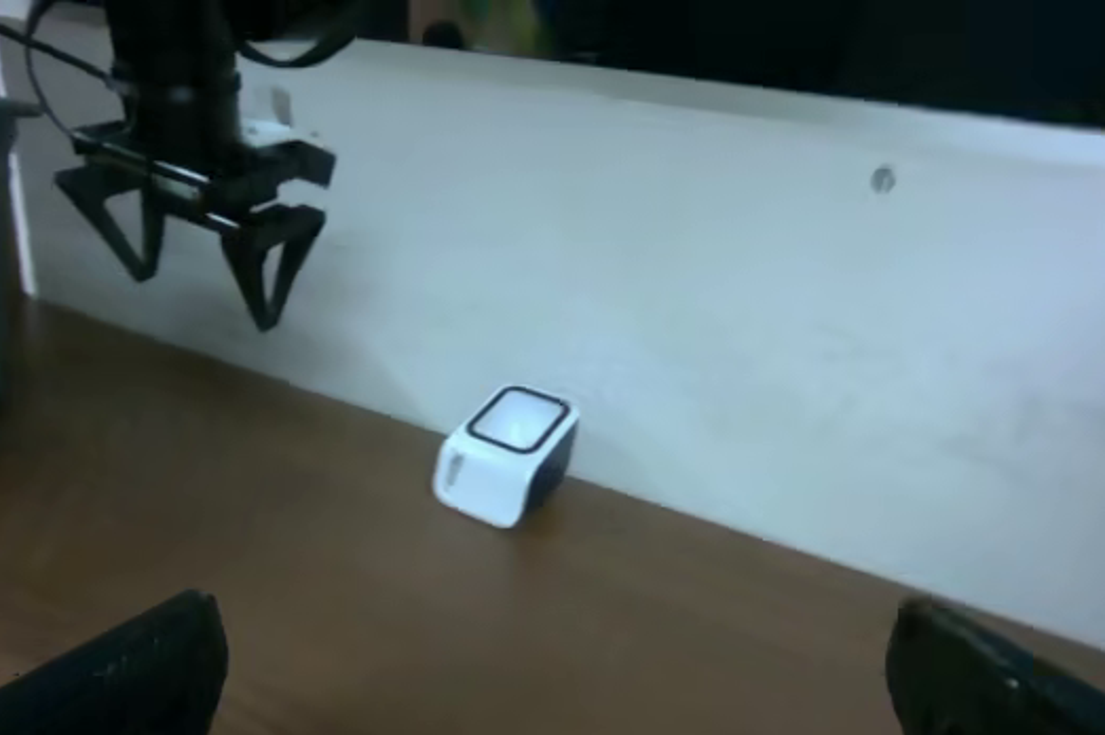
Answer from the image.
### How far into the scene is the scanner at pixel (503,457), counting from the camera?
58.4 cm.

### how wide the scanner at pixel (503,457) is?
11.1 cm.

